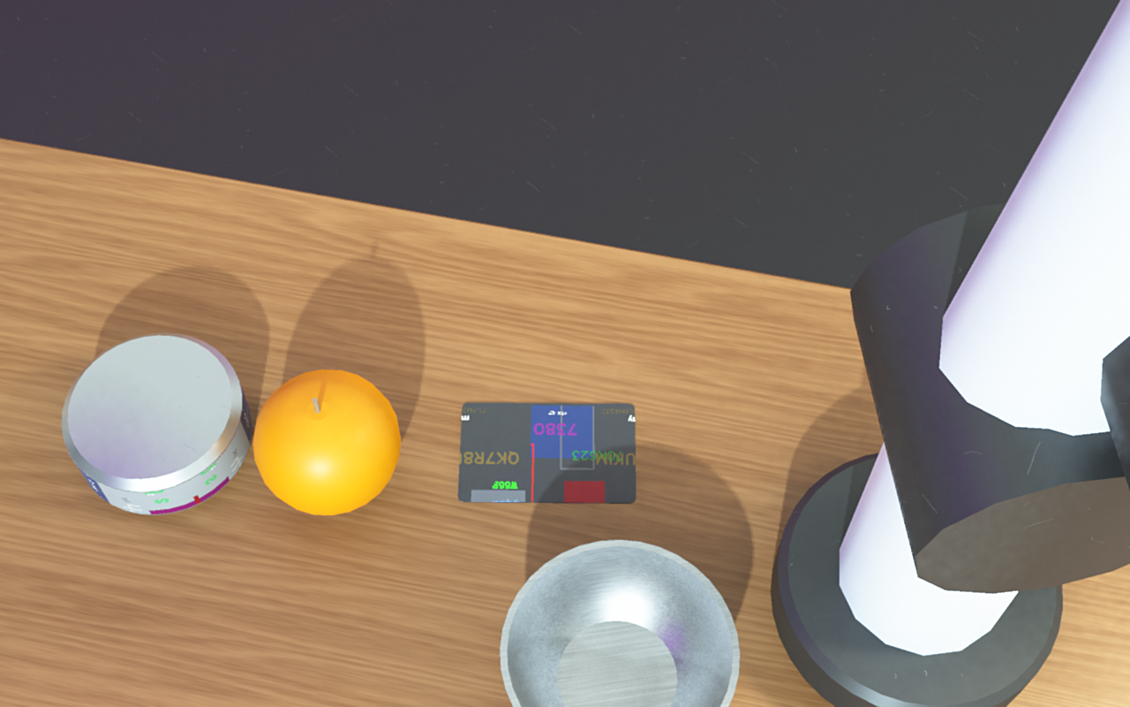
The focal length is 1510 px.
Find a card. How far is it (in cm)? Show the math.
Location: (547, 453)
Endpoints: (460, 452), (635, 453)
Size in pixels = sqrt((635 - 460)**2 + (453 - 452)**2) = 175 px
Real size ~ 8.6 cm
Distance = focal length * real size / size in pixels = 1510 * 8.6 / 175 = 74.2 cm
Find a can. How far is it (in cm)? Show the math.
Location: (157, 423)
Endpoints: (73, 460), (241, 387)
Size in pixels = sqrt((241 - 73)**2 + (460 - 387)**2) = 183 px
Real size ~ 8.3 cm
Distance = focal length * real size / size in pixels = 1510 * 8.3 / 183 = 68.5 cm
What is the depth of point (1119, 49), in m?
0.371
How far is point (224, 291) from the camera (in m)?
0.786
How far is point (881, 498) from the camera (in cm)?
58.4
